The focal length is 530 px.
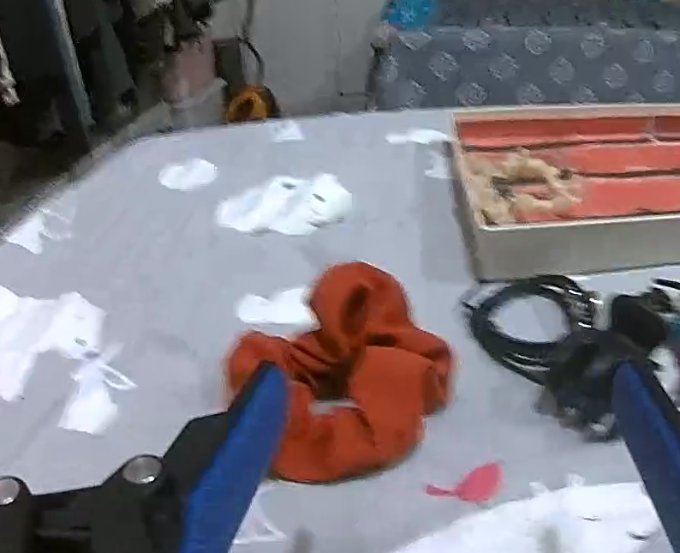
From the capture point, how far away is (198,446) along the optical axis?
0.088m

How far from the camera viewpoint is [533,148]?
0.454 meters

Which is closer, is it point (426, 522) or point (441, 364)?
point (426, 522)

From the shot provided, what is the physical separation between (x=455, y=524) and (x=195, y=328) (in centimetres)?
18.0

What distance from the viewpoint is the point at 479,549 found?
16.0 cm

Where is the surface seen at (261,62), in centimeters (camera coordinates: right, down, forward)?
(-58.3, -143.8, 338.9)

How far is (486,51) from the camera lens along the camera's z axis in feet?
4.529

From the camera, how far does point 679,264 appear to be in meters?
0.274

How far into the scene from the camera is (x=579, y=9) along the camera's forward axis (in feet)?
8.664

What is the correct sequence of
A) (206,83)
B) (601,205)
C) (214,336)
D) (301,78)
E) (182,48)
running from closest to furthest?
(214,336) < (601,205) < (182,48) < (206,83) < (301,78)

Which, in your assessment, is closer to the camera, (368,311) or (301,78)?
(368,311)

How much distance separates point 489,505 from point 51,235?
40.5 centimetres

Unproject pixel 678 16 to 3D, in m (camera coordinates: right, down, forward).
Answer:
(1.896, -1.486, 2.288)

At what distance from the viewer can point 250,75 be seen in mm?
3164

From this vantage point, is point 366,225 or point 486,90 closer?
point 366,225

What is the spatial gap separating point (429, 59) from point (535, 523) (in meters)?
1.450

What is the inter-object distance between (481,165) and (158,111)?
2.436 m

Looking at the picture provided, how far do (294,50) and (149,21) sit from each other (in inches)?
61.94

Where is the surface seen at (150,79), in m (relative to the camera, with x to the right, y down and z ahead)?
(-0.995, -0.946, 2.411)

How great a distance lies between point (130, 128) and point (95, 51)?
0.595 m

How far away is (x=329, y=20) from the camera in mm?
3206

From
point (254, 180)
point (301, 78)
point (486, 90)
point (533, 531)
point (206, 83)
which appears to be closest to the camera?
point (533, 531)

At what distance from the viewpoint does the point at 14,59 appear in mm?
1223
